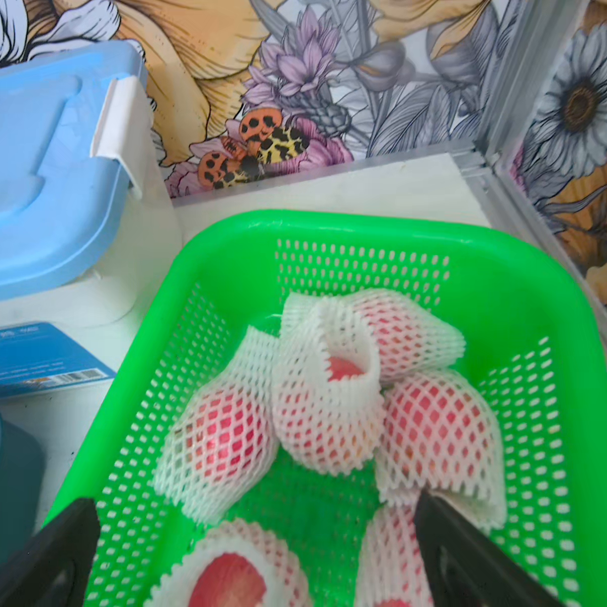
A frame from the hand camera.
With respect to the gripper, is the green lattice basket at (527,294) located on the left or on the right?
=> right
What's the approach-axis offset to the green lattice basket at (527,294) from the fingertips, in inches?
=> about 5.2 in
